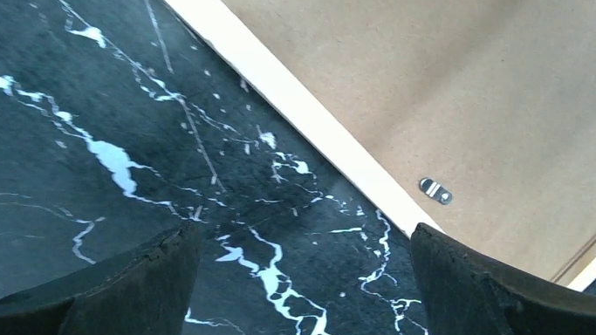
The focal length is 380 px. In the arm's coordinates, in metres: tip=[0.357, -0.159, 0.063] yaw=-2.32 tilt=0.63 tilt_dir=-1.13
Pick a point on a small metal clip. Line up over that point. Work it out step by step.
Small metal clip: pixel (435, 192)
Going straight down, the gripper lands at: (282, 193)
Gap right in the picture ≈ 0.080 m
Gap up in the picture ≈ -0.002 m
Picture right, in the arm's axes = (cos(yaw), sin(yaw)) = (cos(-2.32), sin(-2.32)) = (-0.681, -0.732)
Picture up, in the arm's axes = (-sin(yaw), cos(yaw)) = (0.732, -0.681)
Move = gap right × picture right + gap up × picture up = 0.080 × (-0.681, -0.732) + (-0.002) × (0.732, -0.681) = (-0.056, -0.057) m
Goal = tip + move = (0.357, -0.159) + (-0.056, -0.057) = (0.301, -0.216) m
Length of the move = √((-0.056)² + (-0.057)²) = 0.080 m
Already lined up (within 0.02 m)? 0.080 ≥ 0.02, so no
